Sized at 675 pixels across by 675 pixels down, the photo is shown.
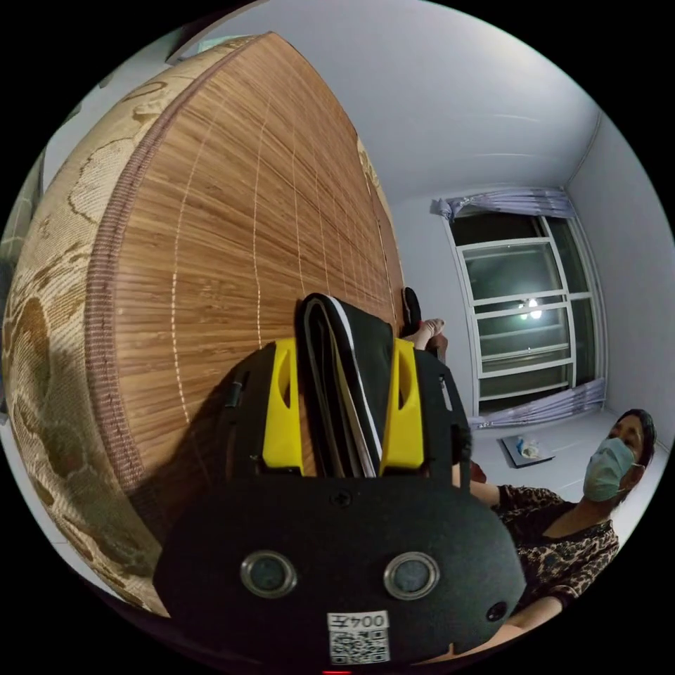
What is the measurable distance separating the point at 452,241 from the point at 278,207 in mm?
2839

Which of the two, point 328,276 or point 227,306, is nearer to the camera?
point 227,306

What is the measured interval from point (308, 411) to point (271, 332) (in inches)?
3.87

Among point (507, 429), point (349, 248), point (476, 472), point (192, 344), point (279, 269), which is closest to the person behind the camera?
point (192, 344)

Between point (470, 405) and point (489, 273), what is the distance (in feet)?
5.887

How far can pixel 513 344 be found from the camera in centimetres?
206.3

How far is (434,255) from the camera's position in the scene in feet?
7.527

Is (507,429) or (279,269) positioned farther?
(507,429)

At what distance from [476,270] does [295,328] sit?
9.565 ft

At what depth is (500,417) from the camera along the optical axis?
76.17 inches

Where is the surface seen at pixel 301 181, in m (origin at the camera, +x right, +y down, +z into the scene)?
(-0.060, -0.257, 0.246)

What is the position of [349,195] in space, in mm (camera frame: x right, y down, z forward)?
(28, -426, 475)

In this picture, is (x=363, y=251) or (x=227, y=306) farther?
(x=363, y=251)

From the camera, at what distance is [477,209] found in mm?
2037

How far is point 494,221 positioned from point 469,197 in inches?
21.08

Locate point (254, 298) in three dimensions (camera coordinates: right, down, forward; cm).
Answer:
(-7.3, -3.9, 15.8)

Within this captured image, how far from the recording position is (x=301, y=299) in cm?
22.9

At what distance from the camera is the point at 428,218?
2.275m

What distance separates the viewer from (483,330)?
7.266 ft

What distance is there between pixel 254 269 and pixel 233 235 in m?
0.036

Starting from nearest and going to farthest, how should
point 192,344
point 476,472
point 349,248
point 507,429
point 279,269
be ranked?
point 192,344 < point 279,269 < point 349,248 < point 476,472 < point 507,429

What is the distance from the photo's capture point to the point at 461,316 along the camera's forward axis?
2.236m

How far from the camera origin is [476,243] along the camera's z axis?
6.991 feet
